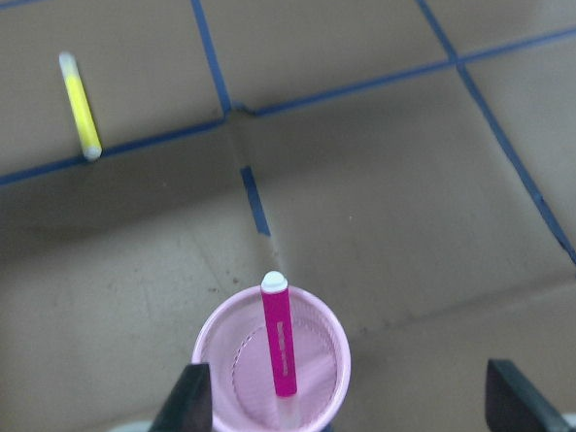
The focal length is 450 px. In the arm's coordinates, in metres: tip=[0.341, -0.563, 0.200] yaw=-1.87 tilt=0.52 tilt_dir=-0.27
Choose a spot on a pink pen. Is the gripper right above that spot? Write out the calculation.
Pink pen: at (275, 287)
Where the gripper would land: (340, 388)
Error right in the picture: about -0.035 m
Error up in the picture: about 0.053 m
Picture right, in the arm's axes = (cos(yaw), sin(yaw)) = (cos(-1.87), sin(-1.87)) = (-0.295, -0.956)
Picture up, in the arm's axes = (-sin(yaw), cos(yaw)) = (0.956, -0.295)
Move = error right * picture right + error up * picture up = -0.035 * (-0.295, -0.956) + 0.053 * (0.956, -0.295) = (0.061, 0.018) m
Goal = tip + move = (0.341, -0.563) + (0.061, 0.018) = (0.402, -0.545) m
Distance to move = sqrt(0.061^2 + 0.018^2) = 0.064 m
Lined up (within 0.02 m)? 0.064 >= 0.02, so no
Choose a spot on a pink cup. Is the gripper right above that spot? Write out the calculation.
Pink cup: at (231, 341)
Where the gripper would land: (340, 388)
Error right in the picture: about -0.073 m
Error up in the picture: about 0.035 m
Picture right, in the arm's axes = (cos(yaw), sin(yaw)) = (cos(-1.87), sin(-1.87)) = (-0.295, -0.956)
Picture up, in the arm's axes = (-sin(yaw), cos(yaw)) = (0.956, -0.295)
Move = error right * picture right + error up * picture up = -0.073 * (-0.295, -0.956) + 0.035 * (0.956, -0.295) = (0.055, 0.059) m
Goal = tip + move = (0.341, -0.563) + (0.055, 0.059) = (0.396, -0.504) m
Distance to move = sqrt(0.055^2 + 0.059^2) = 0.081 m
Lined up (within 0.02 m)? 0.081 >= 0.02, so no
